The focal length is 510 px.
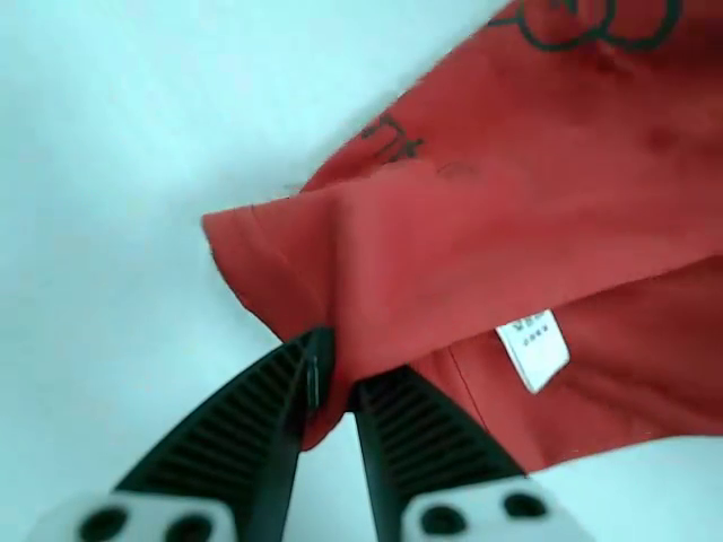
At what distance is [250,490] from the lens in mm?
81

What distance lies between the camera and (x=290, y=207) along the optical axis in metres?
0.157

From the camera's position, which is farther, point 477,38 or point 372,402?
point 477,38

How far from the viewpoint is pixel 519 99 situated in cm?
17.1

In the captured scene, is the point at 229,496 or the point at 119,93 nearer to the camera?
the point at 229,496

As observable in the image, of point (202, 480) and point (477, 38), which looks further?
point (477, 38)

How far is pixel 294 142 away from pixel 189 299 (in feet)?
0.255

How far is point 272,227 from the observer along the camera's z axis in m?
0.158

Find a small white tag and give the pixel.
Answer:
[534,349]

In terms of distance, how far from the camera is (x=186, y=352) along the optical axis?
218mm

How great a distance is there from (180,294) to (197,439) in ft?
0.419

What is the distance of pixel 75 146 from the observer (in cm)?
19.0

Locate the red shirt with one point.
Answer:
(508,203)

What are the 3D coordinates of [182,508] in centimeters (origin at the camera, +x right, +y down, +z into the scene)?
(-2.4, 3.4, 7.3)

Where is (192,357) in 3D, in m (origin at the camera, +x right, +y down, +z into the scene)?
(-0.067, 0.039, 0.218)

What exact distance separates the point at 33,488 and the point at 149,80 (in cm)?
19.9

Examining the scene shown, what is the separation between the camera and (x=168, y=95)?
7.25 inches

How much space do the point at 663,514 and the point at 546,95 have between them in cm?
18.7

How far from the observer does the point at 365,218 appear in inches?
5.80
